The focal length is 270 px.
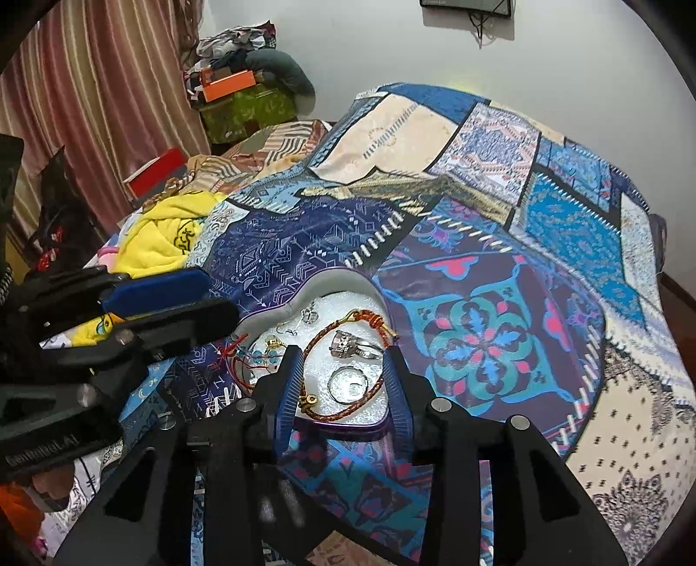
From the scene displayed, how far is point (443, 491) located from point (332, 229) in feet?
0.66

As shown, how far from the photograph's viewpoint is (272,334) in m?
0.16

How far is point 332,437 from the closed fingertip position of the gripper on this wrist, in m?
0.05

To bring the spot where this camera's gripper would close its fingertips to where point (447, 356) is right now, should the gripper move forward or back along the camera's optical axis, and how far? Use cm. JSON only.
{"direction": "forward", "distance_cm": 2.5}

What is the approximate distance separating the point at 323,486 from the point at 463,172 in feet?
1.47

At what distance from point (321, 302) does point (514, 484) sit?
0.14m

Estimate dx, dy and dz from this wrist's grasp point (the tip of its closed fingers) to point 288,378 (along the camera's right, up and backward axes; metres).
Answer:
(-0.020, 0.003, 0.034)

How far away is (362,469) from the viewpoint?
123mm

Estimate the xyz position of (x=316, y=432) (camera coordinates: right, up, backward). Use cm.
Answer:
(-1.3, -8.4, -13.9)

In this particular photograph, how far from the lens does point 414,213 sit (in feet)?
0.75

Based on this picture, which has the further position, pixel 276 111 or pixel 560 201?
pixel 276 111

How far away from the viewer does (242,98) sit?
3.546 feet

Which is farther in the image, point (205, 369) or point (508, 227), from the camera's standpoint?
point (508, 227)

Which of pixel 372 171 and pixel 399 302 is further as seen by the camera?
pixel 372 171

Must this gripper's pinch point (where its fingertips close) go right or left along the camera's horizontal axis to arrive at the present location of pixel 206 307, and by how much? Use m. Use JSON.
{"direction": "left", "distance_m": 0.053}

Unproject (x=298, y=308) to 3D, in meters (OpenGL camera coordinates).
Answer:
(-0.025, -0.012, -0.165)

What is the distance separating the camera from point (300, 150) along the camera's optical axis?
2.636 ft

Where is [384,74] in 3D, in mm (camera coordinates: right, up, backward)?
(228, 1077, -1024)

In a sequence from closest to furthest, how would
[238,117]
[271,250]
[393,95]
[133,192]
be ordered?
[271,250] → [393,95] → [133,192] → [238,117]

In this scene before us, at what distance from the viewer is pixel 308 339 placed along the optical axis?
0.504ft

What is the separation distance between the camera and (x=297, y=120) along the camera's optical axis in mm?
1518

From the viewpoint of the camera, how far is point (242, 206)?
33.8 centimetres

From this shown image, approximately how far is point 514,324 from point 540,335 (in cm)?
2.2

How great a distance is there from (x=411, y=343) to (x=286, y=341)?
0.08 m

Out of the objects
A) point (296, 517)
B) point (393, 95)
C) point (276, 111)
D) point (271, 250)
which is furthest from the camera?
point (276, 111)

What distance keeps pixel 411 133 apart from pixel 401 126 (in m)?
0.03

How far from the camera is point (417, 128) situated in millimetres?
440
